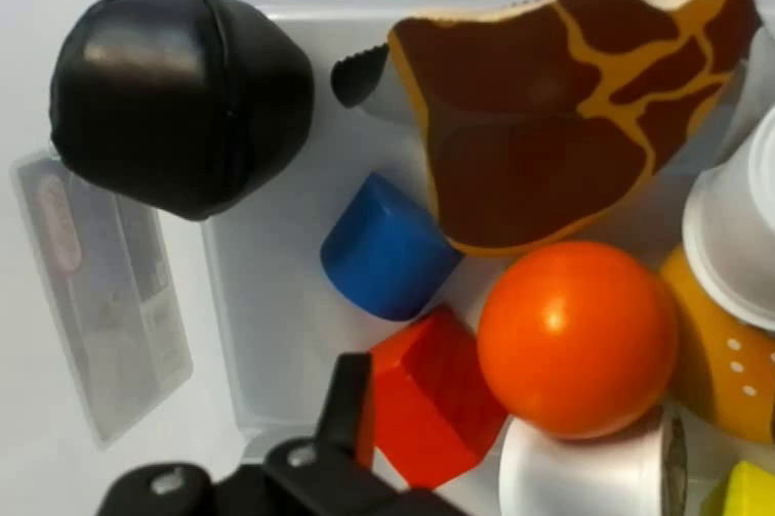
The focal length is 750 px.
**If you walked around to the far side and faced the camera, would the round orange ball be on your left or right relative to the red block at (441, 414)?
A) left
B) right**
A

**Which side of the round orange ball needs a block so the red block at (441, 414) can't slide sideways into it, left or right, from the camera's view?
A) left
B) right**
A

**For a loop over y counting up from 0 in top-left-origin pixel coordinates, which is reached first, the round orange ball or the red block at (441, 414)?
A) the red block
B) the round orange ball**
B

